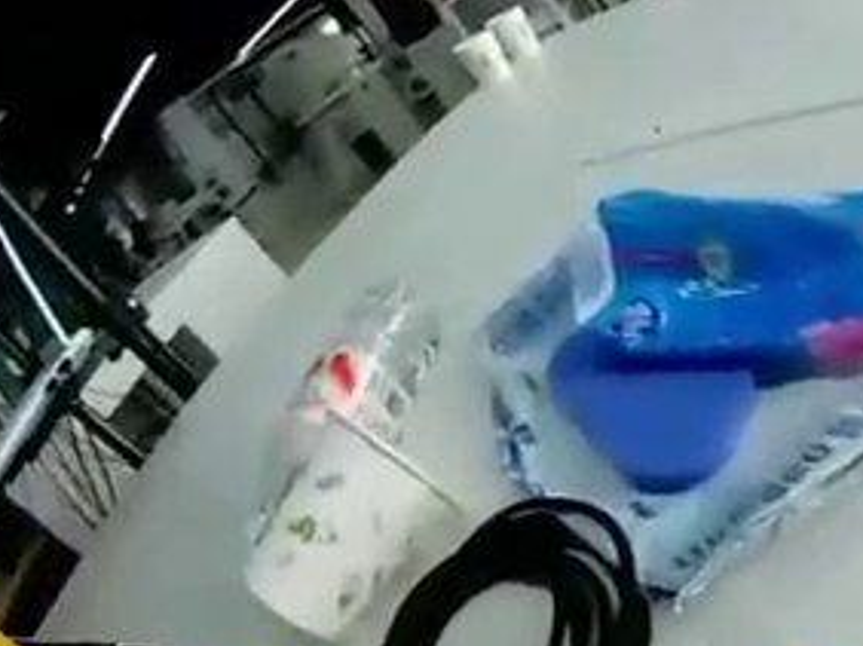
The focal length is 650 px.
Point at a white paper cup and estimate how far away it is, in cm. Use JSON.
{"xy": [353, 512], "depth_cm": 24.2}
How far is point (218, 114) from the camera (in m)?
4.64
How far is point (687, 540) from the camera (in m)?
0.19
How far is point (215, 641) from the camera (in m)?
0.32
